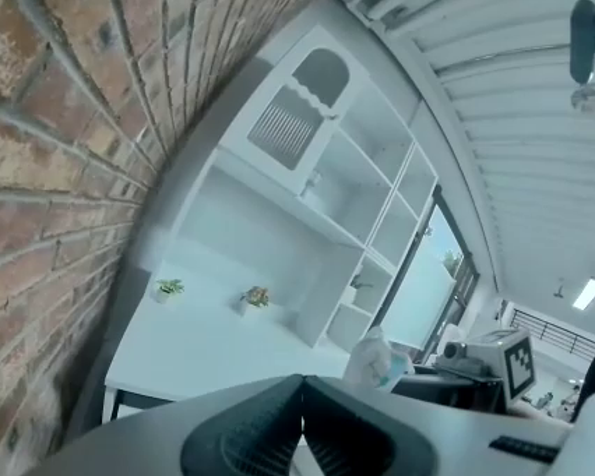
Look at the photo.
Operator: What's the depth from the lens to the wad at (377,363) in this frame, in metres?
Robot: 0.128 m.
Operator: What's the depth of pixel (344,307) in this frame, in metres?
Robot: 1.128 m.
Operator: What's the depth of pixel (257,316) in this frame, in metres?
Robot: 0.868 m.
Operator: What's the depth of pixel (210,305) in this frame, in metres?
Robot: 0.767 m.
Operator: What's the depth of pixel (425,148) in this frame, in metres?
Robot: 1.852 m.
